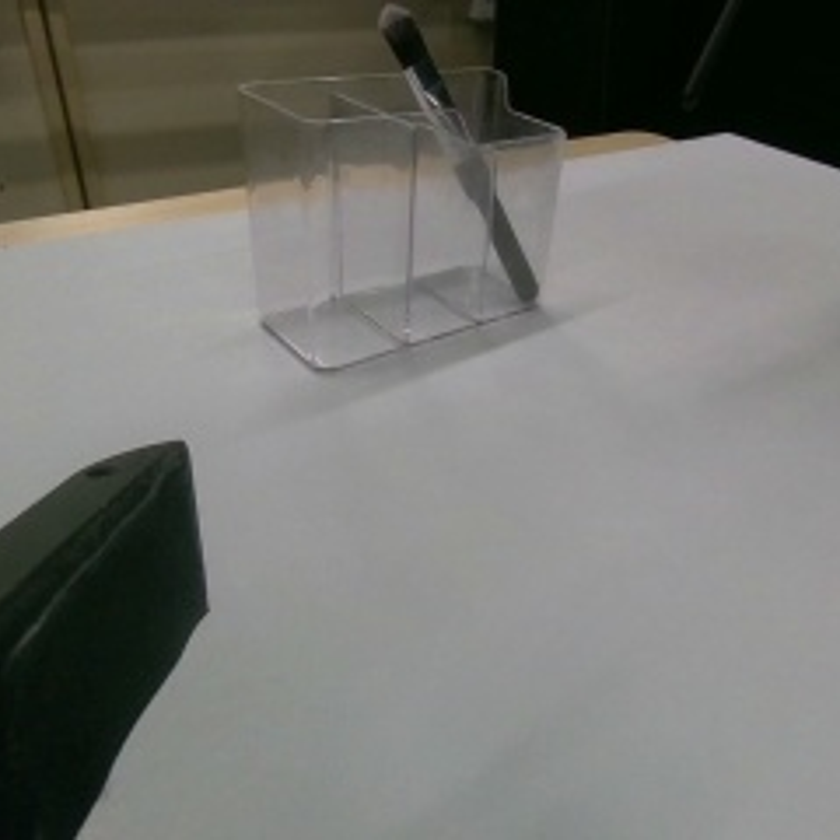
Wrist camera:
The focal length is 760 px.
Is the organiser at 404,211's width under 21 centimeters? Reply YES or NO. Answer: YES
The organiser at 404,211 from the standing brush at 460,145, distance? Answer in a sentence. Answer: The organiser at 404,211 and the standing brush at 460,145 are 3 centimeters apart.
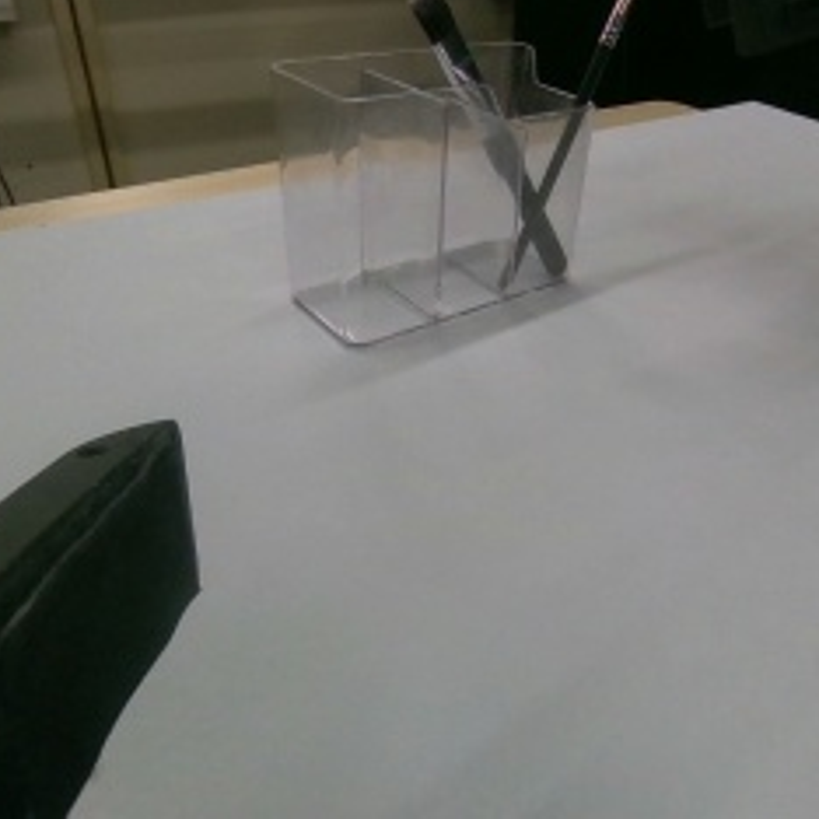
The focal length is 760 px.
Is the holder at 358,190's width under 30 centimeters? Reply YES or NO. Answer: YES
